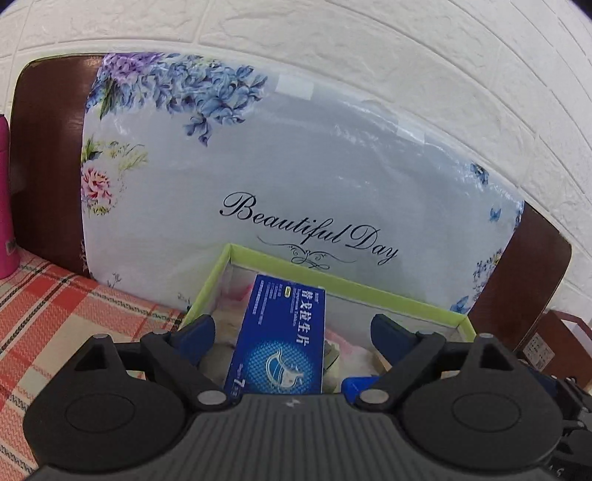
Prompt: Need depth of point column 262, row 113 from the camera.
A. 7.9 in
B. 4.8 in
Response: A.

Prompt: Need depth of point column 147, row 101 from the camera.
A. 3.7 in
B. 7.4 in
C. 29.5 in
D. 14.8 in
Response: B.

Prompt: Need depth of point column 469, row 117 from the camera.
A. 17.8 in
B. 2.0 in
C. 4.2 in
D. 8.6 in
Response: D.

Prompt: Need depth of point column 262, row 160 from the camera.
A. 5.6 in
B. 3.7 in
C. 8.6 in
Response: C.

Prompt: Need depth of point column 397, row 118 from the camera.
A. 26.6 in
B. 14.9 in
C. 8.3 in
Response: C.

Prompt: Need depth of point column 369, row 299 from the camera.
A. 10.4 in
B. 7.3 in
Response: A.

